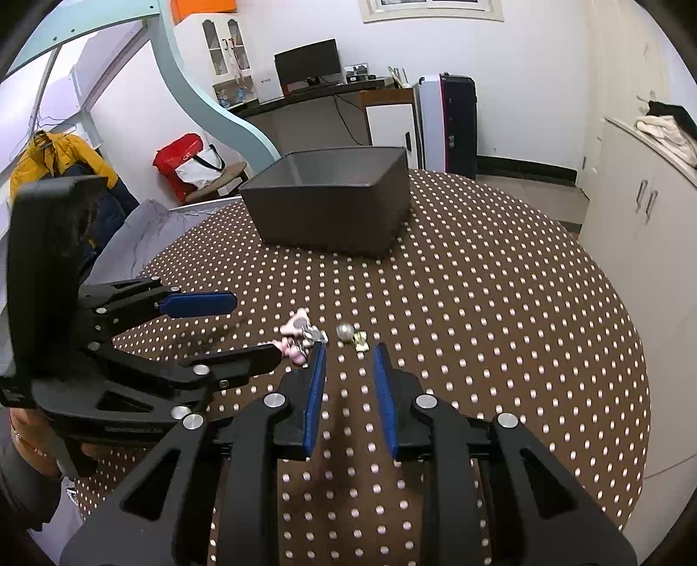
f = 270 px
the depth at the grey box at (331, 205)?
20 centimetres

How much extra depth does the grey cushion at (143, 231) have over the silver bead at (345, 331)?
73 centimetres

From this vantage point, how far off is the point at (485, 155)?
176 centimetres

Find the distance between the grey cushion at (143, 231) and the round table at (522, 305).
127 centimetres

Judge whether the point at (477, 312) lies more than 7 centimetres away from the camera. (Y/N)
Y

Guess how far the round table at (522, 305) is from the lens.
16 centimetres

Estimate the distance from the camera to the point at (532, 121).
140 centimetres

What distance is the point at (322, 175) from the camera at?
29 centimetres

